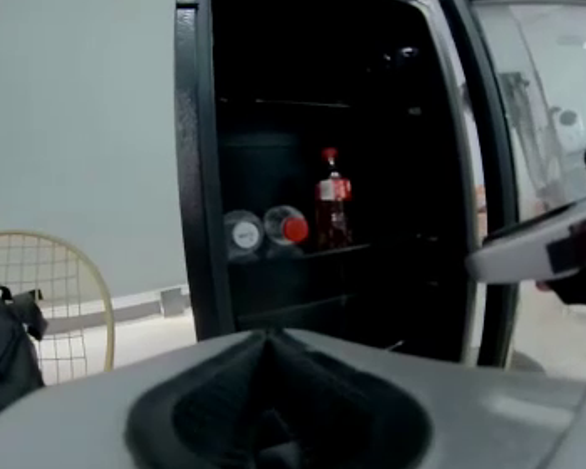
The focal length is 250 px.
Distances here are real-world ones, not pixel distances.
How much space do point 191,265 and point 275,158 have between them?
355mm

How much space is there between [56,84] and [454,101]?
95.8cm

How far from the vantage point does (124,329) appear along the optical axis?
2.091ft

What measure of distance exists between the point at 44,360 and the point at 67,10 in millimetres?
1058

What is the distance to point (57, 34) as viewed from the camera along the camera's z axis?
1.390 feet

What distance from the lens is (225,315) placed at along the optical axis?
0.214m

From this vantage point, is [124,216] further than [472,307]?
Yes

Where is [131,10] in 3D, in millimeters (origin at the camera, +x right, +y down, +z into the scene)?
(-531, -763, 553)

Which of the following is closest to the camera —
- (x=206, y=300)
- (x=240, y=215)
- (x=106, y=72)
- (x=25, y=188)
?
(x=206, y=300)

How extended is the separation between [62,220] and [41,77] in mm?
439

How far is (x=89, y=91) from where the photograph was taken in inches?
20.73

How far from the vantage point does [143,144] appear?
0.652 metres

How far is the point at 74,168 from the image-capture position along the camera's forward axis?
534mm

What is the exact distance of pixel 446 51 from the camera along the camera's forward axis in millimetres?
297

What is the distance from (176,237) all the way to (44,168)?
447 mm

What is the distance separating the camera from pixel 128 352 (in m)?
0.529

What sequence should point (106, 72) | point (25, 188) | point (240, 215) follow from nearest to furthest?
point (240, 215) < point (25, 188) < point (106, 72)

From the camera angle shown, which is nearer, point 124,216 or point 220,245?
point 220,245

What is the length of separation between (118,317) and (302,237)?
2.270 feet

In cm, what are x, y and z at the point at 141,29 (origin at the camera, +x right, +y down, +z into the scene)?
(-49.3, -69.0, 58.8)

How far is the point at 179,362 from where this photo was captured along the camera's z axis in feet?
0.262

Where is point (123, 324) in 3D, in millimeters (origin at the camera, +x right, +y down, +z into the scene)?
(-519, 295, 665)
